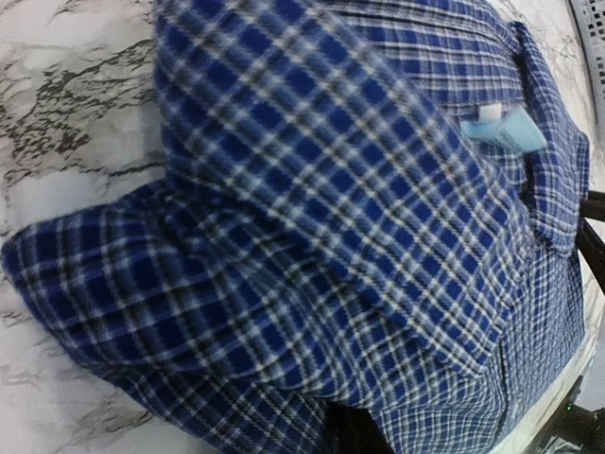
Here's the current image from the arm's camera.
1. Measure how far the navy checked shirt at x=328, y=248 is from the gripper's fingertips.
2 inches
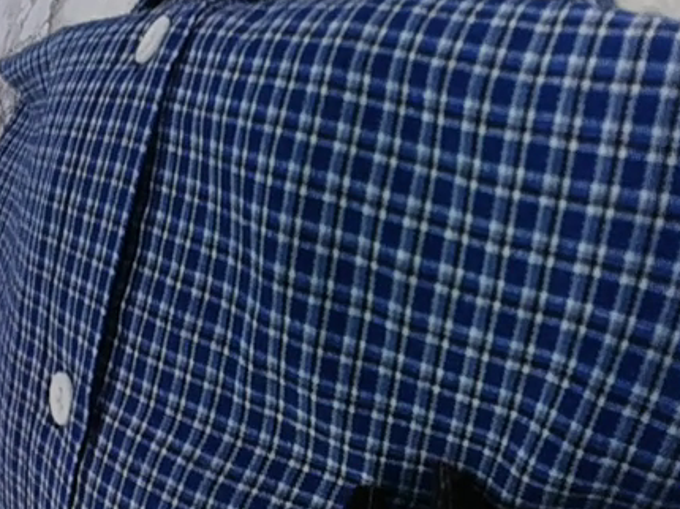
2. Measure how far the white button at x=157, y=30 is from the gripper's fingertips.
5 inches
